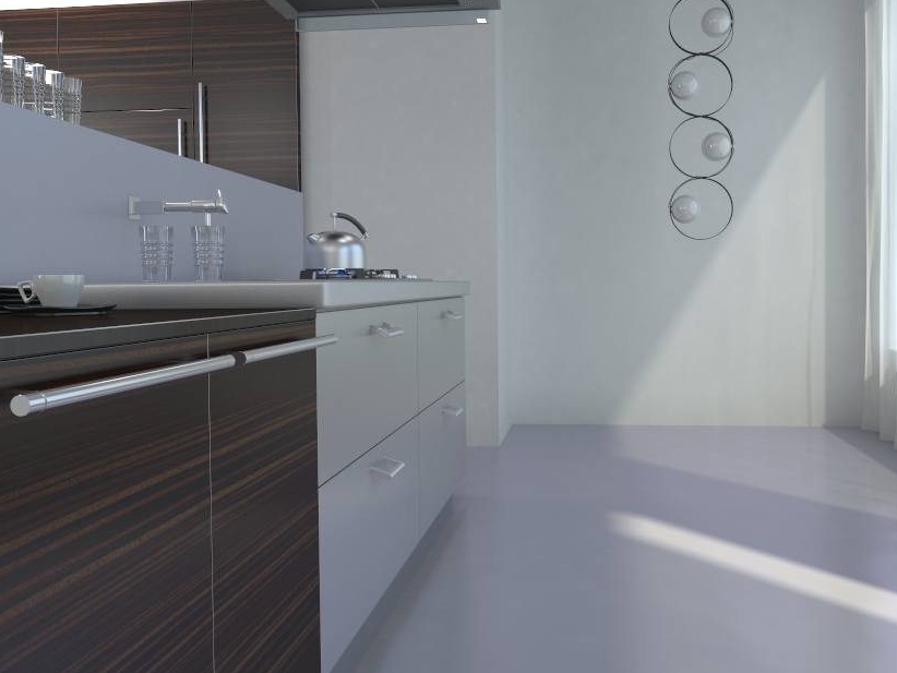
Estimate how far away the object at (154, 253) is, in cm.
208.9
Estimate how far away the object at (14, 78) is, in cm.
218.1
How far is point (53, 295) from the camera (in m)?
1.566
